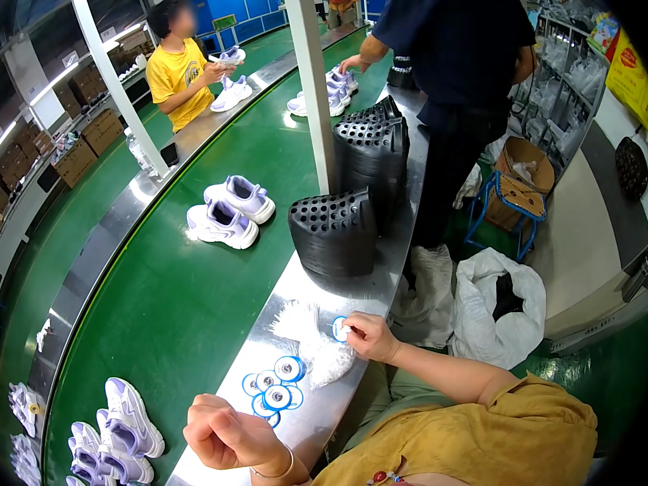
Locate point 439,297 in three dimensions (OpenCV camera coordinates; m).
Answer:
(0.483, 0.226, 0.938)

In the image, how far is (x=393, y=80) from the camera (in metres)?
0.925

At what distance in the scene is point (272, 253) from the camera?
0.572 m

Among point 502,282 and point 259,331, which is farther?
point 502,282

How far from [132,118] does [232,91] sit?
51.3cm

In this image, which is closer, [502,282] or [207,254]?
[207,254]

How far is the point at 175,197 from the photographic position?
0.729 metres

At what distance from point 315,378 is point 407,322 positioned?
687 millimetres

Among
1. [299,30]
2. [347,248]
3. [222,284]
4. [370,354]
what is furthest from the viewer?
[222,284]

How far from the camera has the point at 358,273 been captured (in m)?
0.500

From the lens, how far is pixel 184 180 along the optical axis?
2.499 ft

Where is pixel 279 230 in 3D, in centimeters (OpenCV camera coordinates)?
(-11.1, -3.1, 61.2)

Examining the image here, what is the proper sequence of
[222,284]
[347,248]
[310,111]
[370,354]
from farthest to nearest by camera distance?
[222,284] > [347,248] > [370,354] > [310,111]

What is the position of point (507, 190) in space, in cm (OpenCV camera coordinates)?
(84.6, -22.5, 88.7)

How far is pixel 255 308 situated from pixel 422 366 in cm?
35.7

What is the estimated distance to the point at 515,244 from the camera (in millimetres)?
1237

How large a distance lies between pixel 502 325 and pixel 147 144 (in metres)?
1.597

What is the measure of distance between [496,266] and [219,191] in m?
1.228

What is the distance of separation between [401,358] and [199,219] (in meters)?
0.565

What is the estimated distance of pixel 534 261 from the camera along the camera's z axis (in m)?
1.087

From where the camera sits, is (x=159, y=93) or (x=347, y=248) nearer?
(x=347, y=248)

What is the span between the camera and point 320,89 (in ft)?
0.985

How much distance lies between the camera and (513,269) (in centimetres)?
91.2
